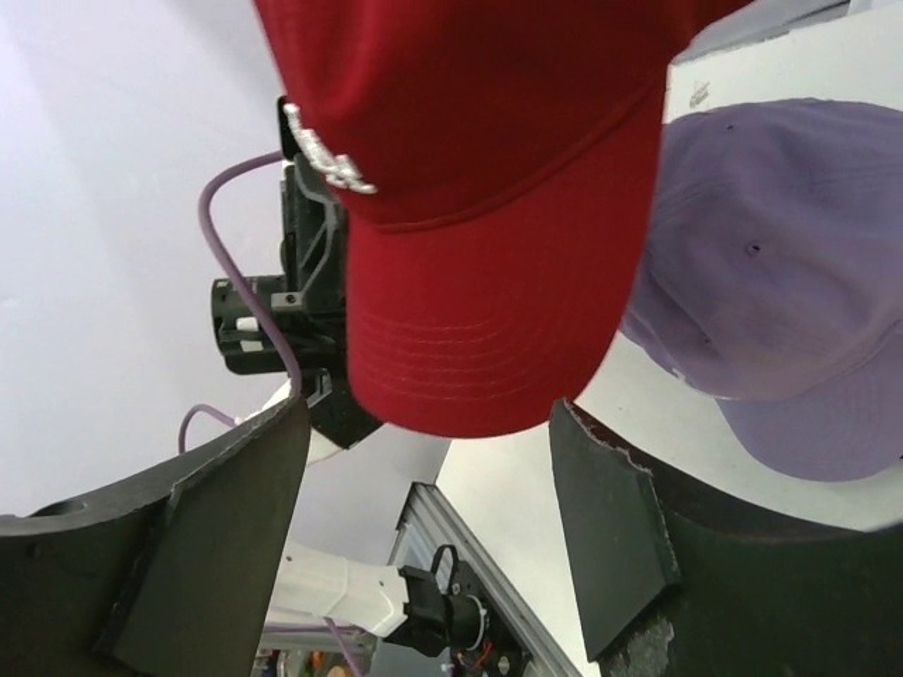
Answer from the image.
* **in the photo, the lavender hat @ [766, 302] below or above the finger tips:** above
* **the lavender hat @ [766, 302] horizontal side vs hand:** right
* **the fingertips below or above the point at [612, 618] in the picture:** above
